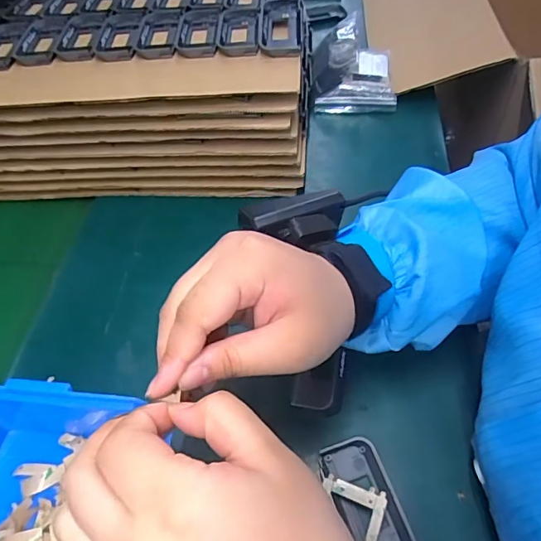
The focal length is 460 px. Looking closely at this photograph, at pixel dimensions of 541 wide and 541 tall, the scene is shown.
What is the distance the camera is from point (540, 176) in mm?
313

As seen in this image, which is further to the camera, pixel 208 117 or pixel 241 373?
pixel 208 117

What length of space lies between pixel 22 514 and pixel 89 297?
0.17 metres

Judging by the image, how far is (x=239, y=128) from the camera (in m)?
0.40

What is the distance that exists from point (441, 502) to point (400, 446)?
40mm

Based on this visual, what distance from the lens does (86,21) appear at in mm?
470

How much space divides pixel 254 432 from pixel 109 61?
37.1cm

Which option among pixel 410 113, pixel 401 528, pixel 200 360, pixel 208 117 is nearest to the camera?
pixel 200 360

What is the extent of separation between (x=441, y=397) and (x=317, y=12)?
580 mm

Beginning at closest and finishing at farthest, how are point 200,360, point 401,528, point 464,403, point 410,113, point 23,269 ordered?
point 200,360 < point 401,528 < point 464,403 < point 23,269 < point 410,113

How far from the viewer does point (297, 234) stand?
0.29 m

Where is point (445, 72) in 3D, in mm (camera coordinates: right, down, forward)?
(302, -342, 776)

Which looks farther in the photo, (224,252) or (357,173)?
(357,173)

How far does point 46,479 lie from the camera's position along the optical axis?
0.31m

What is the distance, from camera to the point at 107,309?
1.283ft

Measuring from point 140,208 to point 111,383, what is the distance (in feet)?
0.58

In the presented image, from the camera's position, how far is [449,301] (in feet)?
0.95

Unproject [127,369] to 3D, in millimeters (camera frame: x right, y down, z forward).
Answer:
(-108, 75, 358)

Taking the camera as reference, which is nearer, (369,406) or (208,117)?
(369,406)

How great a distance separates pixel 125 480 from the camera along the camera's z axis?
180 millimetres

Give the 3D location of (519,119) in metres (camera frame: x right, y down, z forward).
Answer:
(0.285, -0.173, 0.512)

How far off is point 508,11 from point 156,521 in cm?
83.6

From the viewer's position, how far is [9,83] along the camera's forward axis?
422 mm
